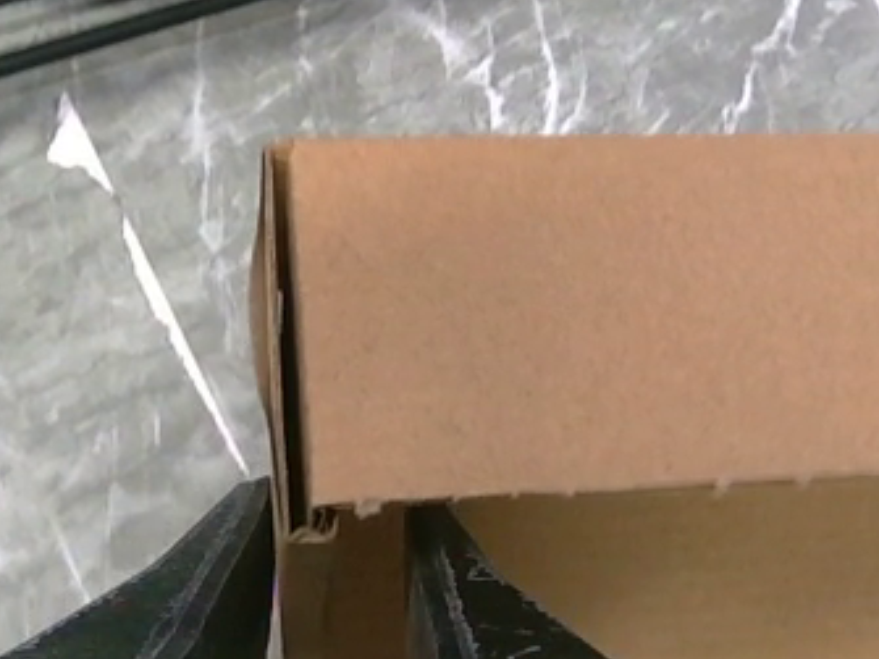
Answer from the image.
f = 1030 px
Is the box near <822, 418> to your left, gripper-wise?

no

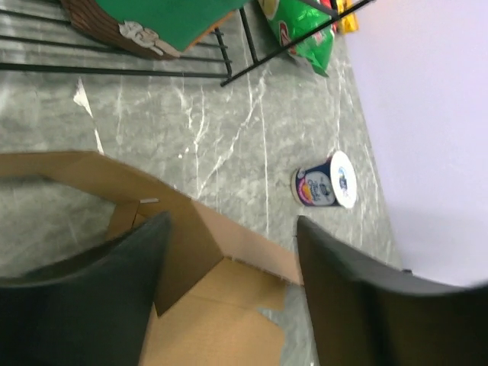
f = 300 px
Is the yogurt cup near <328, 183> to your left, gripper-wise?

no

